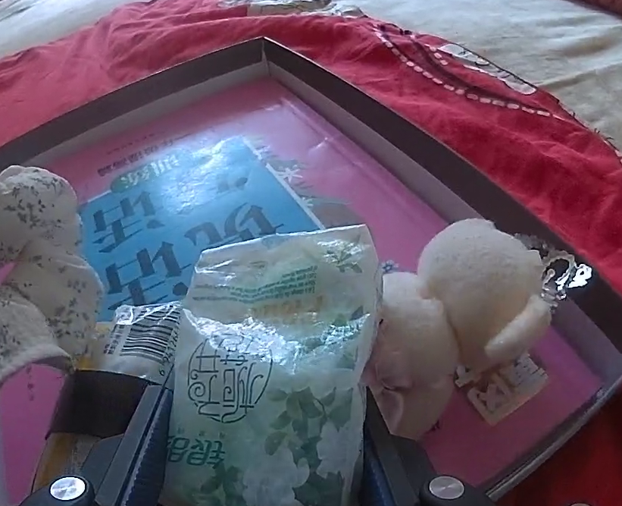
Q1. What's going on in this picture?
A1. A gripper holds a pale green-and-white packet over a shallow dark-edged box with a pink base, with soft toys inside and red fabric around it.

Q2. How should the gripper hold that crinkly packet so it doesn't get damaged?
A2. Grip it gently by its sides, just firmly enough that it doesn't slip, so the thin wrapper isn't crushed or torn.

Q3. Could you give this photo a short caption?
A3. Gripper holding a floral packet

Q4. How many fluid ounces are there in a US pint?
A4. There are 16 US fluid ounces in a US pint.

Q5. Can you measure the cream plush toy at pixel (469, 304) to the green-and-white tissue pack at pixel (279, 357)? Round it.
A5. 0.05 m

